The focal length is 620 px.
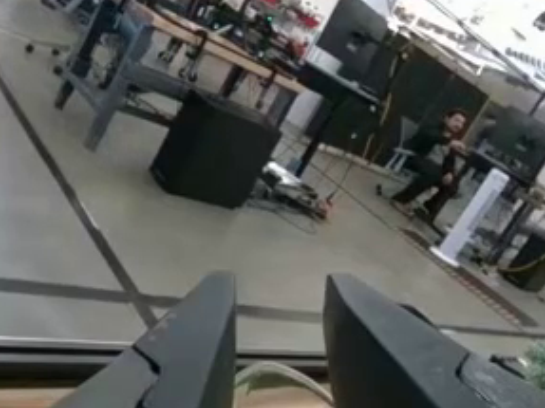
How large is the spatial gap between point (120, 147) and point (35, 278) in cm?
164.7

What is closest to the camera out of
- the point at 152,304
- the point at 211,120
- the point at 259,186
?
the point at 152,304

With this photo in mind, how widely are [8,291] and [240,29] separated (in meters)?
2.006

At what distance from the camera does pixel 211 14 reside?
3.292 m

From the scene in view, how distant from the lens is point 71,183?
110.70 inches

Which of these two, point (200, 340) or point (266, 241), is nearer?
point (200, 340)

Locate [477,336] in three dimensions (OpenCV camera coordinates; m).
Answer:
(1.134, 0.738, 3.498)

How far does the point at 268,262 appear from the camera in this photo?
122.93 inches

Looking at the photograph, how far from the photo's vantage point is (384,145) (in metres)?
5.038

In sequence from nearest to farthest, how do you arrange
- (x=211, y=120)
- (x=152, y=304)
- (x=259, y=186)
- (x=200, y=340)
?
1. (x=200, y=340)
2. (x=152, y=304)
3. (x=211, y=120)
4. (x=259, y=186)

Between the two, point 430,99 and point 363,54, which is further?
point 430,99

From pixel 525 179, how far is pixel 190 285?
315.6 centimetres

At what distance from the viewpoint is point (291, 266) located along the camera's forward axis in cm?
321.4

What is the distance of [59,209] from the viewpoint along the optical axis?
2.537 m

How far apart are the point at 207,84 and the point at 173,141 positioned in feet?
1.447

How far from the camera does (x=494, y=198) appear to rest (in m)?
4.416

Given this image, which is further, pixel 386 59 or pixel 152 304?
pixel 386 59

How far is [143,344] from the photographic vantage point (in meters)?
0.075

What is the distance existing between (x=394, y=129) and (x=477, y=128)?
0.631 m

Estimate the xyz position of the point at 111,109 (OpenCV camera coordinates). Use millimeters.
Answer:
(-862, -506, 3226)

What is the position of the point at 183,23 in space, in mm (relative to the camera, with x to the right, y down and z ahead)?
(-459, -922, 3111)

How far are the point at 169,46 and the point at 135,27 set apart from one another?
209mm

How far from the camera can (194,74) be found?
3355mm
